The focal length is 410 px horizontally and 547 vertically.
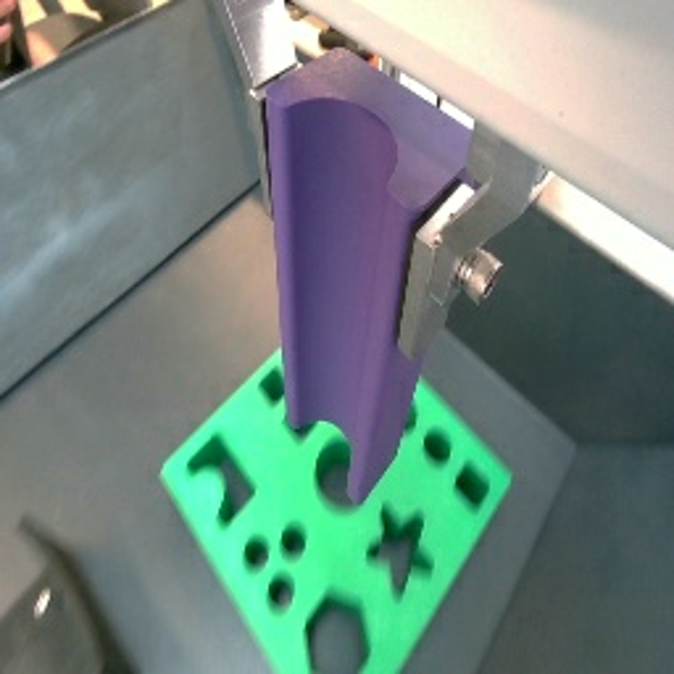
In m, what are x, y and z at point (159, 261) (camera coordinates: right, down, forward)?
(-0.223, -0.074, 0.537)

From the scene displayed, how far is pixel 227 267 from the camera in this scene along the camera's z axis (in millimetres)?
544

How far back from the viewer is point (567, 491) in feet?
1.35

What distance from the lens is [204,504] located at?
35.9cm

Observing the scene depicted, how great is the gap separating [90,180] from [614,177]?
56.2 centimetres

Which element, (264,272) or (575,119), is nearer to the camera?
(575,119)

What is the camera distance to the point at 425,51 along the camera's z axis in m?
0.08

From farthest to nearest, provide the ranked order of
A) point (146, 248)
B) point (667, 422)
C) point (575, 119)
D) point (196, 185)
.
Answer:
point (196, 185) → point (146, 248) → point (667, 422) → point (575, 119)

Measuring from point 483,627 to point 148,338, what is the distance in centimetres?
42.5

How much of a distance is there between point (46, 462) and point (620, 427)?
0.58 meters

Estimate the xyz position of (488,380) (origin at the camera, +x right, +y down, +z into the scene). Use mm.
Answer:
(185, 38, 475)

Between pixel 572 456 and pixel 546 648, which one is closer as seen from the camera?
pixel 546 648

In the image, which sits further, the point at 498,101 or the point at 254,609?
the point at 254,609

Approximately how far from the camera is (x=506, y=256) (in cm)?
42.1

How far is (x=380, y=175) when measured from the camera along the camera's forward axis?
0.427ft

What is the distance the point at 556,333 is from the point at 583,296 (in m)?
0.04

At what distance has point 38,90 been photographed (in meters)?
0.47

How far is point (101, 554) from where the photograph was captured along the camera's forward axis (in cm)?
38.6

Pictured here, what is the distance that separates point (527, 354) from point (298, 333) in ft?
1.14

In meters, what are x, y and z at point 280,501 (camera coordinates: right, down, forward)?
(-0.043, 0.109, 0.361)

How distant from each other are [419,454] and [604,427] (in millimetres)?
198

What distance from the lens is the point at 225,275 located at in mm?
538

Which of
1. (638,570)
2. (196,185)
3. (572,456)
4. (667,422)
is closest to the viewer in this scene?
(638,570)
